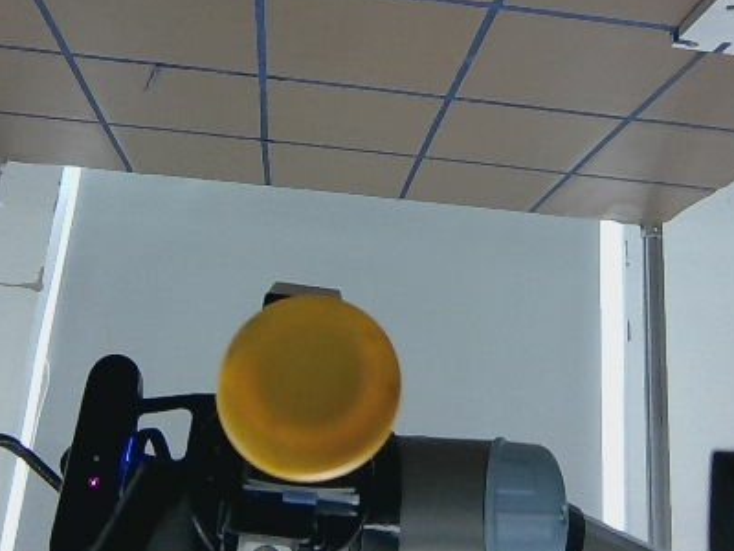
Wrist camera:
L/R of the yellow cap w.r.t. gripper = left
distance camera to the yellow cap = 18.7 centimetres
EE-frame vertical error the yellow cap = 0.3 centimetres up
